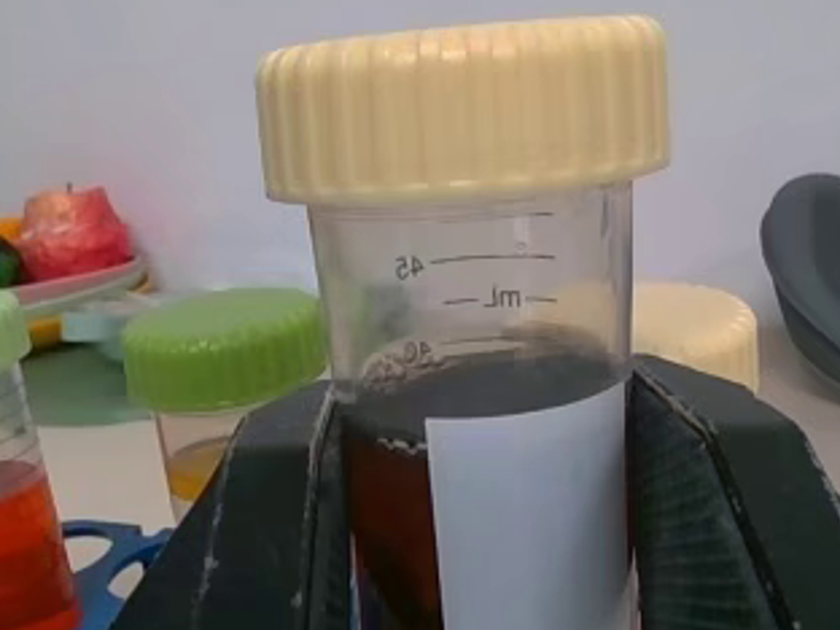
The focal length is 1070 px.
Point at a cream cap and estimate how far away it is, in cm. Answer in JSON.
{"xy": [512, 109], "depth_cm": 7.6}
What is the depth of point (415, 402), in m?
0.084
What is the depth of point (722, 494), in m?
0.069
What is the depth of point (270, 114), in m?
0.083
